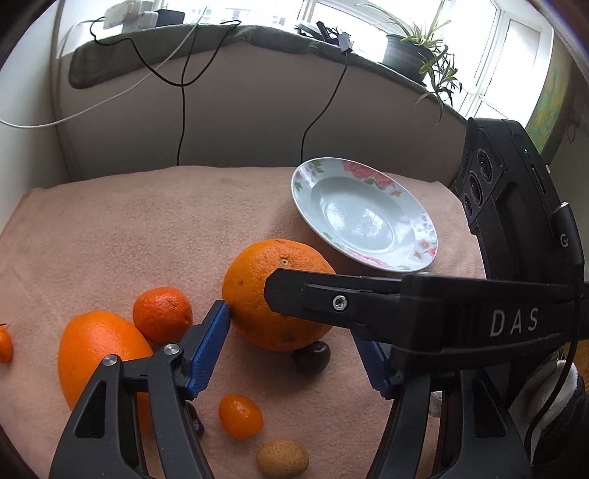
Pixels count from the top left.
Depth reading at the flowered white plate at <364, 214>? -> 0.259 m
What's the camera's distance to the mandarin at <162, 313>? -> 0.109 m
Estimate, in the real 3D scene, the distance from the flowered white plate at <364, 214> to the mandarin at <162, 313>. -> 0.233 m
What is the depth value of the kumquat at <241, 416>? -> 0.092 m
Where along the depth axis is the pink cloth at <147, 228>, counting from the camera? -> 0.177 m
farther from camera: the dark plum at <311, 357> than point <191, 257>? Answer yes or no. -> no
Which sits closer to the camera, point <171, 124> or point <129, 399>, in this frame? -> point <129, 399>
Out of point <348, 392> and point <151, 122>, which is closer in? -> point <348, 392>
